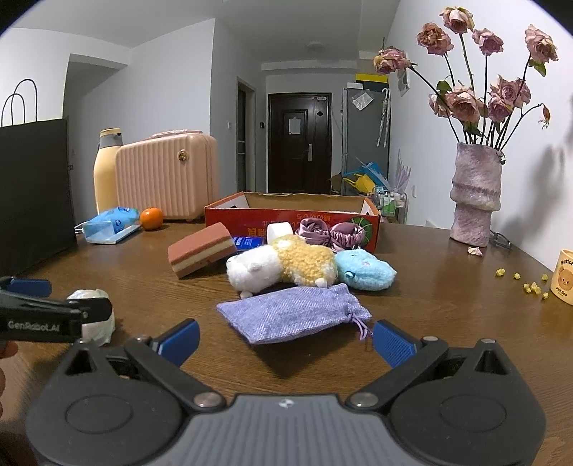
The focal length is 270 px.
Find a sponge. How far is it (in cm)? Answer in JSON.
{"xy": [202, 248], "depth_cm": 36.8}
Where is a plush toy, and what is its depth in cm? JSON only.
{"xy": [283, 266], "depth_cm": 33.1}
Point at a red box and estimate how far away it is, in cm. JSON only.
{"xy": [257, 215], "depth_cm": 47.9}
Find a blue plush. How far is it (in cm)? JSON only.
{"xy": [365, 274], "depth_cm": 32.0}
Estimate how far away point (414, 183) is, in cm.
177.5
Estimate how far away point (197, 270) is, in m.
0.395
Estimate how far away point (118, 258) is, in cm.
44.1
